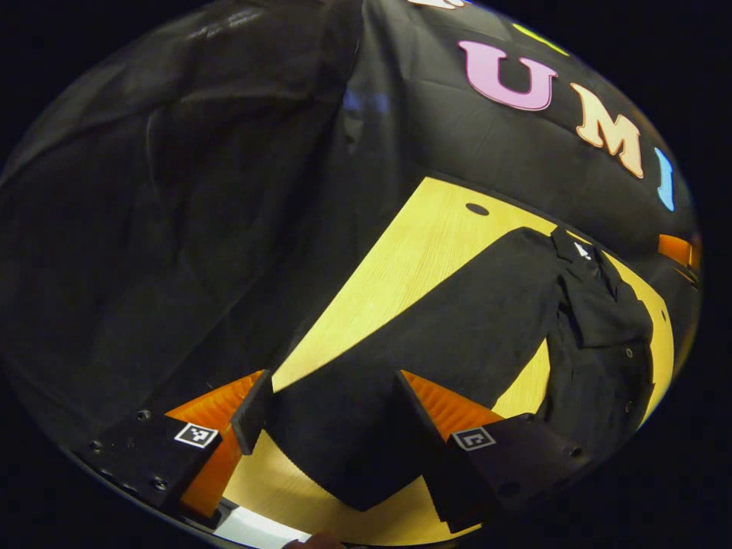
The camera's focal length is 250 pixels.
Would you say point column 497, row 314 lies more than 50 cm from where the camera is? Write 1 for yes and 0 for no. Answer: 0
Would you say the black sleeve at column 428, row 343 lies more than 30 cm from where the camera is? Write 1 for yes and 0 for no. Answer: 0
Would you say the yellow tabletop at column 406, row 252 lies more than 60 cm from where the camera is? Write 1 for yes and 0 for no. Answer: 0
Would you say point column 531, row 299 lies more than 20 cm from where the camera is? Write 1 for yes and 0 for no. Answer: 1
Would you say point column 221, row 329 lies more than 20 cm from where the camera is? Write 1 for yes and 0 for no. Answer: 1
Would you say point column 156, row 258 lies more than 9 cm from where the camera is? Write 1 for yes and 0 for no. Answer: 1
